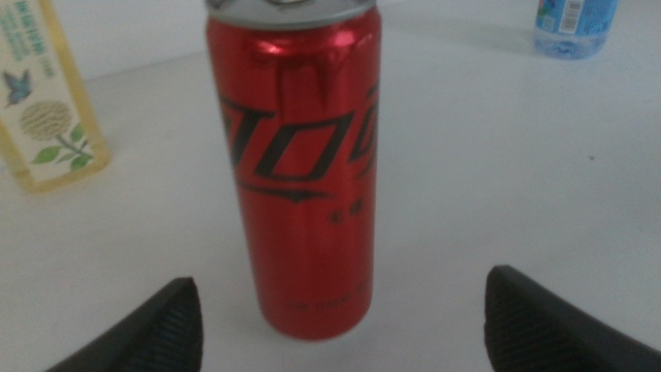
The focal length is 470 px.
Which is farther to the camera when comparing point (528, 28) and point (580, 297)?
point (528, 28)

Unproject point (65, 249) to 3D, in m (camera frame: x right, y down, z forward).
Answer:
(-0.154, 0.038, 0.274)

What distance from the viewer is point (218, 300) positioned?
0.783 feet

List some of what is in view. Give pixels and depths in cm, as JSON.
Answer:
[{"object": "can", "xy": [294, 164], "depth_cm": 15.4}, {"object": "juice bottle", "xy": [42, 98], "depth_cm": 28.8}]

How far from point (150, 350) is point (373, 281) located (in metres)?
0.166

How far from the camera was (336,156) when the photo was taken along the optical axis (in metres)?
0.157

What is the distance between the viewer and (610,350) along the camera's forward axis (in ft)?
0.254

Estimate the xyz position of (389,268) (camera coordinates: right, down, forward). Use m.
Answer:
(0.032, 0.045, 0.251)

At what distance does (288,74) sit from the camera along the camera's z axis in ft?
0.450

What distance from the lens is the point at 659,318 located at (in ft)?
0.713

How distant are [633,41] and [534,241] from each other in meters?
0.339

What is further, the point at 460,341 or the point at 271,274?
the point at 460,341

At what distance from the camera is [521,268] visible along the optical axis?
0.246 m

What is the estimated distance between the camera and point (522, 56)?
45.9 centimetres

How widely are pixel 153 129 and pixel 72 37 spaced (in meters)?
0.143

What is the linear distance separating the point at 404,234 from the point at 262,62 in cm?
16.2

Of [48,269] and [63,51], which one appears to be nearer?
[48,269]

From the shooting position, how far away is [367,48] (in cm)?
15.7
